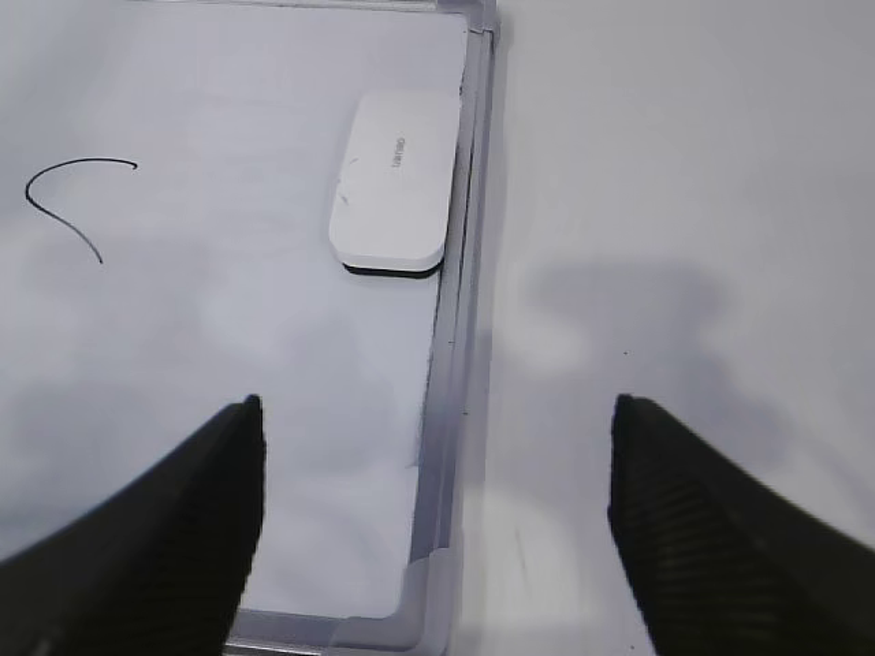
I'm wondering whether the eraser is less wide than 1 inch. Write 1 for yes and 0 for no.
0
